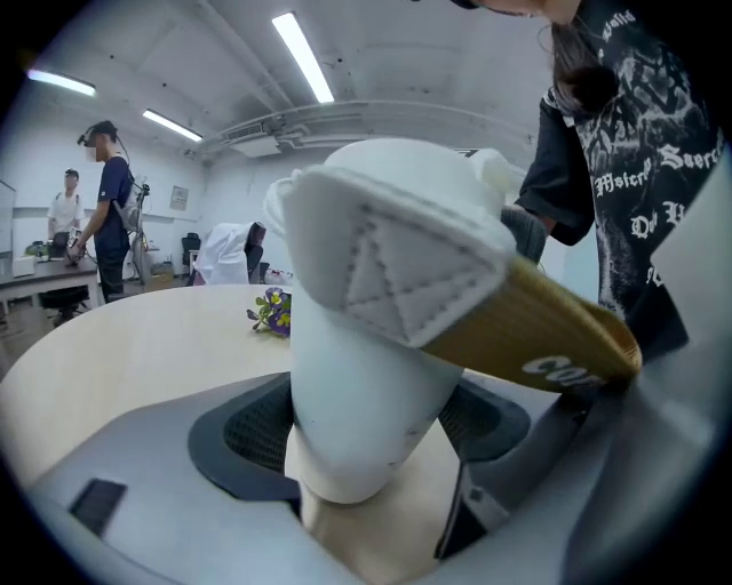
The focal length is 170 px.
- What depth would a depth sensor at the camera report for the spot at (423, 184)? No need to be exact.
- The z-distance from the camera to the spot at (423, 184) is 40 millimetres.
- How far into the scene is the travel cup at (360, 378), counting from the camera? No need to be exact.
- The camera sees the travel cup at (360, 378) at a depth of 47 millimetres.
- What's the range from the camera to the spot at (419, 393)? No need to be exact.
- From the viewpoint of this photo, the spot at (419, 393) is 49 millimetres away.
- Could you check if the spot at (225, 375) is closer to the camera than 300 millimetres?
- yes
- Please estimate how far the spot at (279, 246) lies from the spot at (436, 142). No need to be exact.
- The direct distance between the spot at (279, 246) and the spot at (436, 142) works out to 3501 millimetres.
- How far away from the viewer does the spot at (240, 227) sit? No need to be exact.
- The spot at (240, 227) is at a depth of 820 millimetres.
